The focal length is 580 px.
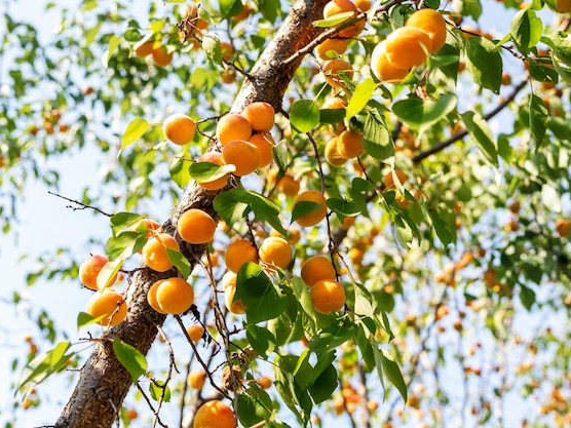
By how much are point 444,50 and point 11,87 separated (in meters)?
3.54

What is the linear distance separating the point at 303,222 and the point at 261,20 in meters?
1.33

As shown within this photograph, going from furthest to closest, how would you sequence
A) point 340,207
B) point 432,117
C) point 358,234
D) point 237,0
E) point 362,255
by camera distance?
point 358,234 → point 362,255 → point 237,0 → point 340,207 → point 432,117

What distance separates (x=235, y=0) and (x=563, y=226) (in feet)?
7.38

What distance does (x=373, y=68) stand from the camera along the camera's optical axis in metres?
0.82

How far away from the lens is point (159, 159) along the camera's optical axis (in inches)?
108

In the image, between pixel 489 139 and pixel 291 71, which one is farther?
pixel 291 71

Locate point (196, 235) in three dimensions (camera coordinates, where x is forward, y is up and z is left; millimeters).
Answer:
(934, -35, 143)

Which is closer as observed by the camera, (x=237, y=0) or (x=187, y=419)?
(x=237, y=0)

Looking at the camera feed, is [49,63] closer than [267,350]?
No

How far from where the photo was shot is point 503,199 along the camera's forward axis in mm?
2859

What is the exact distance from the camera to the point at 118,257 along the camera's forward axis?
0.81 meters

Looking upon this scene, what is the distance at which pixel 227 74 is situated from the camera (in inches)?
85.7

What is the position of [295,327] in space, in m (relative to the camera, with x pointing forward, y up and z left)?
(0.96, -0.19, -0.02)

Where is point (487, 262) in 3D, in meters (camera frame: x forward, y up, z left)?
(2.93, -0.24, -1.01)

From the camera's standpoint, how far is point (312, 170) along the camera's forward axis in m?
1.88

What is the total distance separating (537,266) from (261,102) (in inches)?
70.8

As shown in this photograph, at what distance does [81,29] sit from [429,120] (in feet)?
10.9

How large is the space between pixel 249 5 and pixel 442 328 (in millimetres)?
2557

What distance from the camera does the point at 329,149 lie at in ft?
4.02

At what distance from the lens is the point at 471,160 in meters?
2.77

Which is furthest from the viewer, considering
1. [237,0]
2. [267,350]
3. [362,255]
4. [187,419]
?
[362,255]

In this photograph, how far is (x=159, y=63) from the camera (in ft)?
6.22
